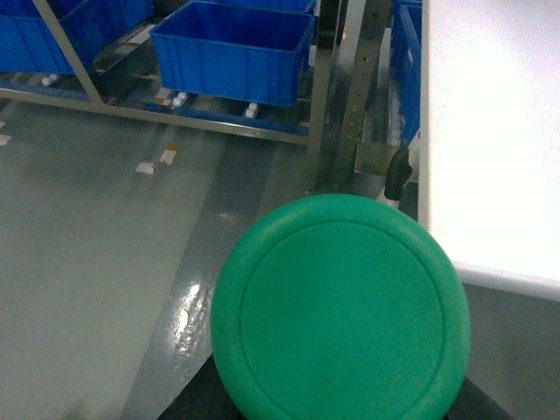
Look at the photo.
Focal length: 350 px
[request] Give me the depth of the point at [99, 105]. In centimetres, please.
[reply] Approx. 104.2cm
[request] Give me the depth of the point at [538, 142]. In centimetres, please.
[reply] Approx. 32.3cm
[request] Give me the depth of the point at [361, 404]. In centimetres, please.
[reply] Approx. 6.3cm
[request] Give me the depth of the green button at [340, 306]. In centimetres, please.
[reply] Approx. 6.6cm
